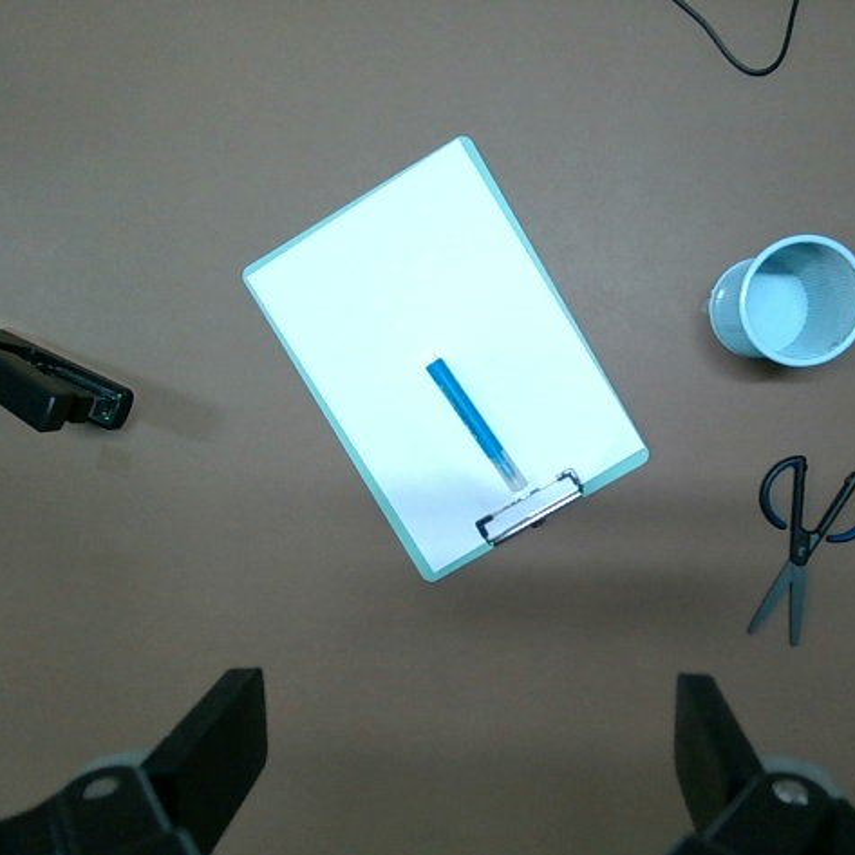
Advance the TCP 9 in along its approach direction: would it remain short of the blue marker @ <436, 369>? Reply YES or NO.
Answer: YES.
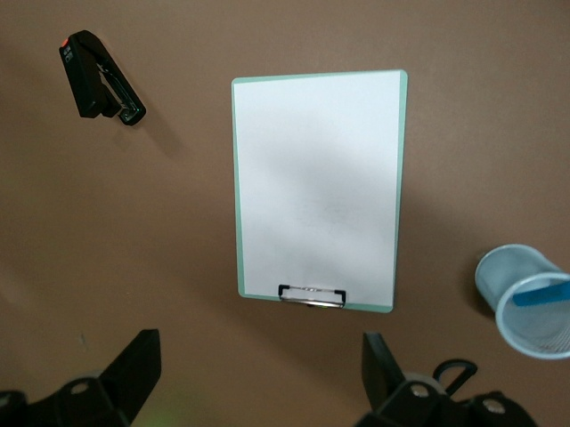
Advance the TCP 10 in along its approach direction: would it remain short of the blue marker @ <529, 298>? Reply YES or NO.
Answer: NO.
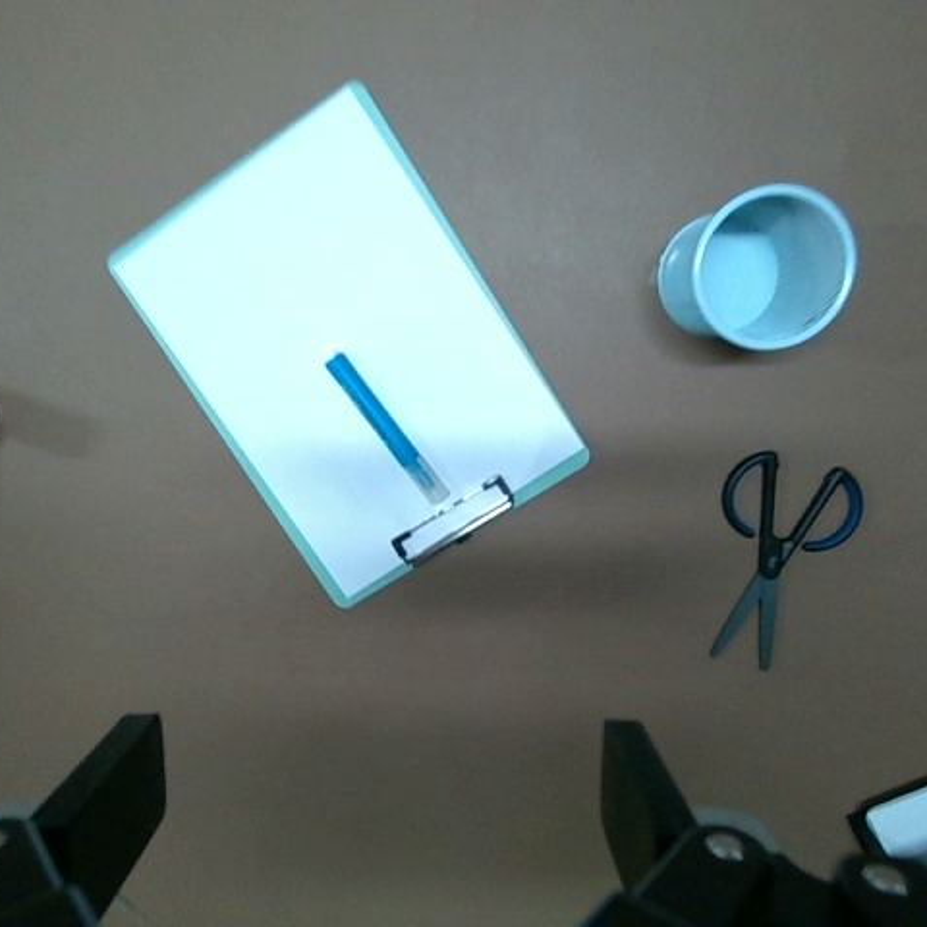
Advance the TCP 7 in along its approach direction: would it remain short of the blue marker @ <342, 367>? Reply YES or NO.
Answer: YES.
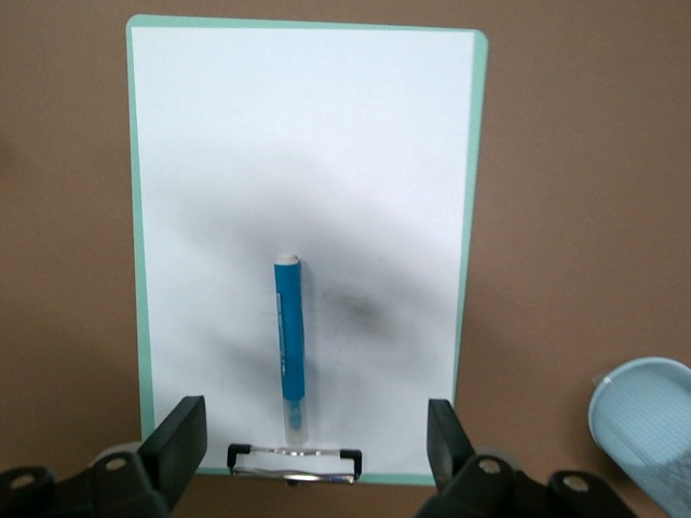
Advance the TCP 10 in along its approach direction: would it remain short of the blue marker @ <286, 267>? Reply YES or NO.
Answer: NO.
